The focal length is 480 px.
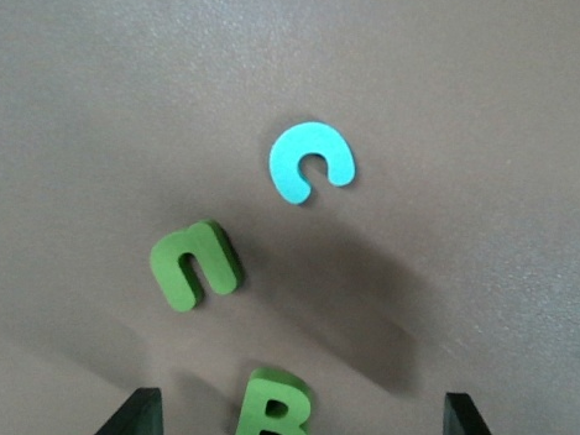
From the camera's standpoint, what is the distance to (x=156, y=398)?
149 mm

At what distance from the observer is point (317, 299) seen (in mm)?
157

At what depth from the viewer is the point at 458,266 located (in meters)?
0.152

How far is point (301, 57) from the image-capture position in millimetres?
145

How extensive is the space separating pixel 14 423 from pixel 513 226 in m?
0.183

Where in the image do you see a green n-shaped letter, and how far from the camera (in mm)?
[171, 263], 152 mm

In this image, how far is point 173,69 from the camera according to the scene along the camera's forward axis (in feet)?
0.489

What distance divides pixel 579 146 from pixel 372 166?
65 mm

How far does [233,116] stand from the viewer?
15.0cm

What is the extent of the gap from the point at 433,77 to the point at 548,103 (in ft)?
0.120

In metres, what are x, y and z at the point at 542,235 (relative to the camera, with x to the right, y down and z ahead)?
(0.082, 0.006, 0.148)

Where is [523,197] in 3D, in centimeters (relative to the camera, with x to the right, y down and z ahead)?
(7.4, -0.7, 14.6)

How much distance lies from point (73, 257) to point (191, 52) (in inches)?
2.98

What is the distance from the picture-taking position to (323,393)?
16.3 cm

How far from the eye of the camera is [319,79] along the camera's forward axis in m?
0.146

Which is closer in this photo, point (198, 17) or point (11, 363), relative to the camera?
point (198, 17)

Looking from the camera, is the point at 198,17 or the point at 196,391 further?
the point at 196,391
